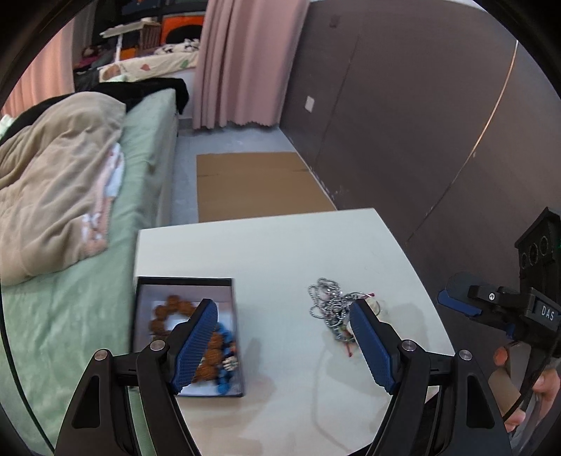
The distance of the open black box at (151,281) from the white table at (281,246) is about eight inches.
Measured from the camera, the farther of the white table at (281,246) and the spot at pixel (328,380) is the white table at (281,246).
From the lens, the spot at pixel (211,281) is about eight inches away.
